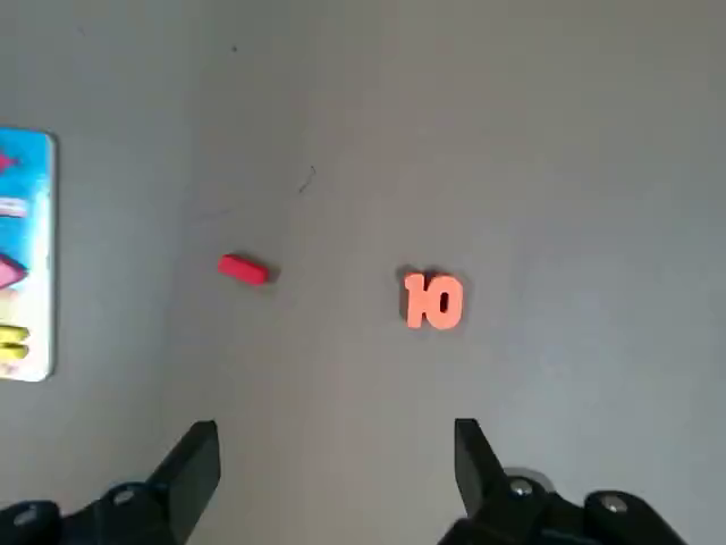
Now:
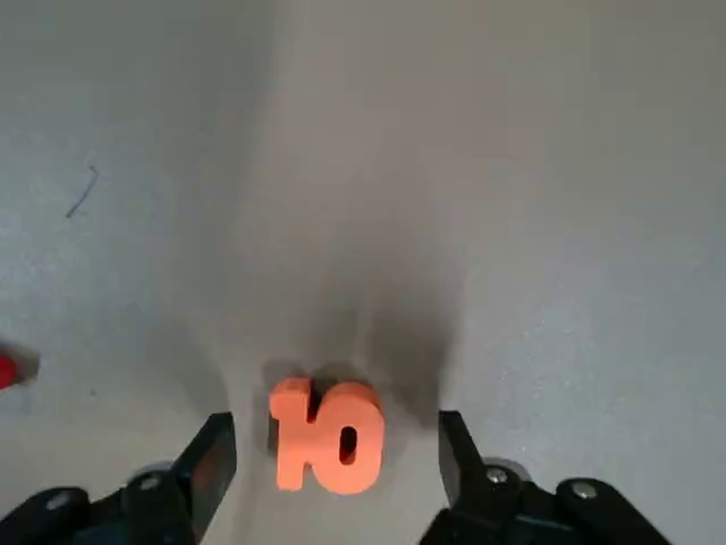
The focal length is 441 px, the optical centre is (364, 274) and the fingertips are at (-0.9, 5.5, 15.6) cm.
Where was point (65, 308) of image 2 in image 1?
[294, 240]
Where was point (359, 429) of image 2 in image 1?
[450, 293]
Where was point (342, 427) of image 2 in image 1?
[441, 292]
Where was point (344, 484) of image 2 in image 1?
[442, 322]
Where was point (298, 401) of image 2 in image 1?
[419, 280]
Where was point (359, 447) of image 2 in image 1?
[450, 302]
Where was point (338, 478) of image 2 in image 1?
[439, 320]
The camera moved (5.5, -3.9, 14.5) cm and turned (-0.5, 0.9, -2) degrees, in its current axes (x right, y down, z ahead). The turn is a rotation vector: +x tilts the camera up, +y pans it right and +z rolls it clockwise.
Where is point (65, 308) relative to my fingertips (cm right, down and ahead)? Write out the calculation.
In image 1: (294, 240)
Lens distortion: small
Without the rotation = (294, 240) rotated by (0.5, -0.9, 2) degrees = (288, 233)
Disparity in x = 288 - 65 = 223 px
Pixels from centre = 288 - 364 = -76 px
Depth = (focal length · move right - pixels from centre · move ahead) / disparity = (441 · 5.5 - (-76) · 14.5) / 223 = (2425.5 - (-1102)) / 223 = 3527.5 / 223 = 15.8 cm
Right of the camera ≈ -10.9 cm
Down from the camera ≈ 1.2 cm
From the fingertips = (right, down, depth) - fingertips = (-10.9, 1.2, 15.8) - (-0.9, 5.5, 15.6) = (-10.0, -4.3, 0.2) cm
Between the fingers? no
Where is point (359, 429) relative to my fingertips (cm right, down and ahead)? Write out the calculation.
In image 1: (450, 293)
Lens distortion: small
Without the rotation = (450, 293) rotated by (0.5, -0.9, 2) degrees = (442, 292)
Disparity in y = 292 - 429 = -137 px
Pixels from centre = 292 - 274 = 18 px
Depth = (focal length · move down - pixels from centre · move ahead) / disparity = (441 · (-3.9) - 18 · 14.5) / (-137) = (-1719.9 - 261) / (-137) = -1980.9 / (-137) = 14.5 cm
Right of the camera = (x - centre x) · depth / focal length = (359 - 364) · 14.5 / 441 = -0.2 cm
Down from the camera = (y - centre y) · depth / focal length = (429 - 274) · 14.5 / 441 = 5.1 cm
From the fingertips = (right, down, depth) - fingertips = (-0.2, 5.1, 14.5) - (-0.9, 5.5, 15.6) = (0.7, -0.4, -1.1) cm
Between the fingers? yes
